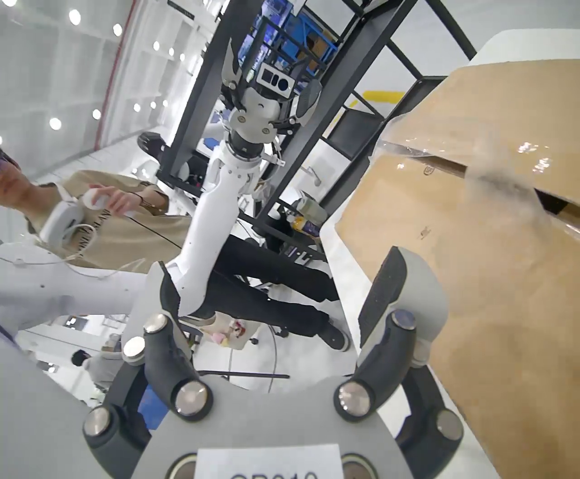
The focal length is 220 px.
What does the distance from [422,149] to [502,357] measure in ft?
0.635

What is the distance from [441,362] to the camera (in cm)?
14.3

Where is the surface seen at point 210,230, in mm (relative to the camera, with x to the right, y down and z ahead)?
(-161, -18, 486)

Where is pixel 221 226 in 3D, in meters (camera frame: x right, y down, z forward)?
(-0.138, -0.027, 0.485)

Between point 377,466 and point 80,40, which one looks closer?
point 377,466

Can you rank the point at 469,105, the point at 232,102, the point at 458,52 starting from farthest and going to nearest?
the point at 458,52 → the point at 232,102 → the point at 469,105

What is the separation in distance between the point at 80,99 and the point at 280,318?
218.83 inches

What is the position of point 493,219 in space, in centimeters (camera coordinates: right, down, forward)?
(14.3, -1.4, 14.2)

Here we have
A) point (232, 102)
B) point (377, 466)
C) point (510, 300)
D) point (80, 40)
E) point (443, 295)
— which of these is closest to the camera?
point (377, 466)

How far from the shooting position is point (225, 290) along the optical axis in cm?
81.9

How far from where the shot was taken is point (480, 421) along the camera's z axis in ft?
0.374

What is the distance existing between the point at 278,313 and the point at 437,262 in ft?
2.766

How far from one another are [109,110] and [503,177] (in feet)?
19.885

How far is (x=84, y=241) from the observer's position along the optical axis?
0.742 metres

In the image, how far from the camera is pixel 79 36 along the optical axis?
311.2cm

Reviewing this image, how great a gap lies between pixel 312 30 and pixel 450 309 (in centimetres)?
400.2

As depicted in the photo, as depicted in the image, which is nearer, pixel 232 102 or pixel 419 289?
pixel 419 289

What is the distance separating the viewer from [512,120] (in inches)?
6.10

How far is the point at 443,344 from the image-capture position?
5.75 inches

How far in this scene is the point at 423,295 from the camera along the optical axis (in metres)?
0.079

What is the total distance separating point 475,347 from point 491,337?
0.038 feet

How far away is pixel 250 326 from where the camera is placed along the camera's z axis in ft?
3.798

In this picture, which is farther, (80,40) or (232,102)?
(80,40)
